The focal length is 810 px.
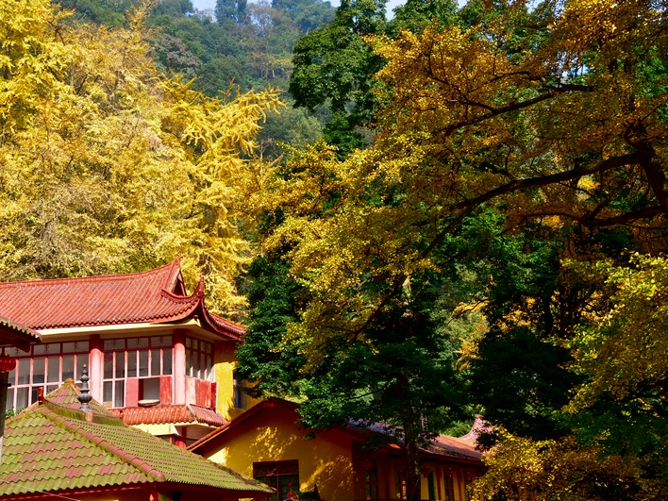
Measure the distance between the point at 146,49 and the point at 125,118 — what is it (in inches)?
256

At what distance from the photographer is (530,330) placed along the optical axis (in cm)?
1767

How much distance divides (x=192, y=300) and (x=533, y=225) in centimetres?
902

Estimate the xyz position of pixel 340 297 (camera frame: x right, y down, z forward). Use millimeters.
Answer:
(120, 926, 15947)

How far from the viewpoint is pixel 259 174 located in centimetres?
2681

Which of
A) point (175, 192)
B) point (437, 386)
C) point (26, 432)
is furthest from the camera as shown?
point (175, 192)

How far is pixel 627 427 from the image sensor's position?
1087 cm

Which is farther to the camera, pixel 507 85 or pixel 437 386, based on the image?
pixel 437 386

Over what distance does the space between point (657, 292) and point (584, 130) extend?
14.4 feet

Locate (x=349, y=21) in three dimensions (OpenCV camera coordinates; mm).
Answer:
(517, -7630, 27037)

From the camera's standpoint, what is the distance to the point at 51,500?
12.1m

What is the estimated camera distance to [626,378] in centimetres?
985

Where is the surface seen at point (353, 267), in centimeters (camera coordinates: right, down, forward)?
(36, 32, 1529)

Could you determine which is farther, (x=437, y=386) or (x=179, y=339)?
(x=179, y=339)

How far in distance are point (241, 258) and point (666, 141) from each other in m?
17.9

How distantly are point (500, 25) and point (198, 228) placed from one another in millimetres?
16876

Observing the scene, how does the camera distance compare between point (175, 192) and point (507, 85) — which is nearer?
point (507, 85)

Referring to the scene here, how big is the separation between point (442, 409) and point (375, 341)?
10.4 m

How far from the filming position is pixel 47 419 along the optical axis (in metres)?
12.9

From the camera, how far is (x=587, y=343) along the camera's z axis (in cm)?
1044

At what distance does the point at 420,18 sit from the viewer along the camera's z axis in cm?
2442

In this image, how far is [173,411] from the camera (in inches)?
854

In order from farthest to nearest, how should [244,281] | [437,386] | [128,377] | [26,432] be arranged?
[244,281]
[128,377]
[437,386]
[26,432]
